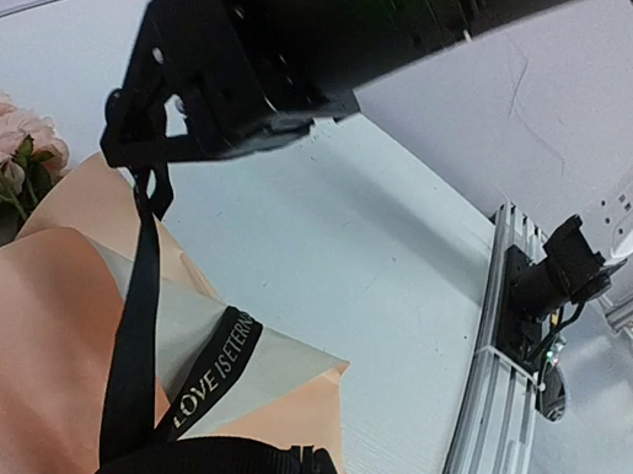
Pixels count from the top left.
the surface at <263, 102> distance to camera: 9.9 centimetres
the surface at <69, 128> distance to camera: 33.9 centimetres
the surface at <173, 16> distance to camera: 9.7 centimetres
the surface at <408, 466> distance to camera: 30.3 centimetres
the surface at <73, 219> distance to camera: 23.4 centimetres
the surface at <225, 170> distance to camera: 40.4 centimetres
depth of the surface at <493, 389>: 38.5 centimetres
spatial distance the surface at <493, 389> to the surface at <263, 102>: 39.5 centimetres
